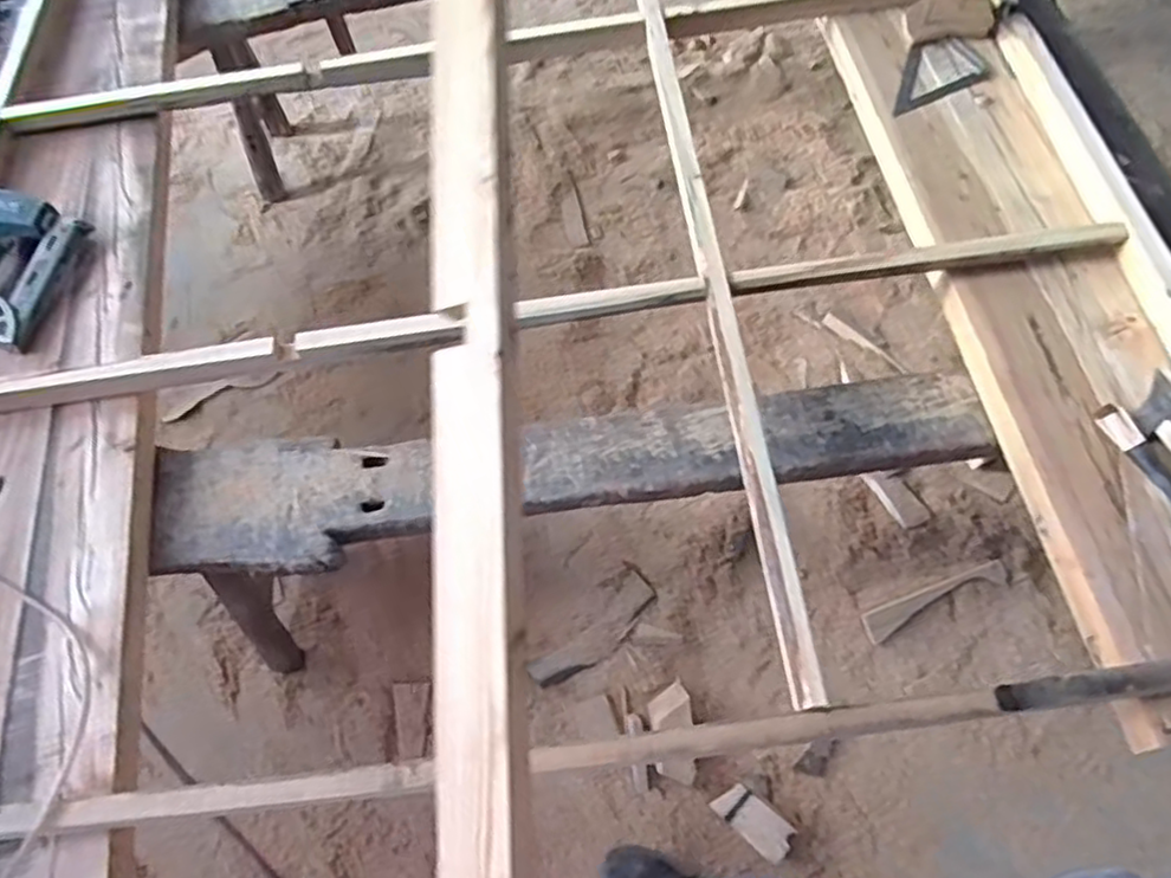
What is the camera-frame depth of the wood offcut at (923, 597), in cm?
147.9
